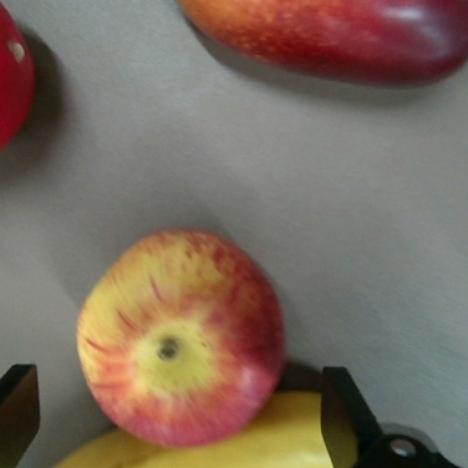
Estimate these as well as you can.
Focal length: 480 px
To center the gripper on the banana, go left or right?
right
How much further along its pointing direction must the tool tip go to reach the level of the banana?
0.018m
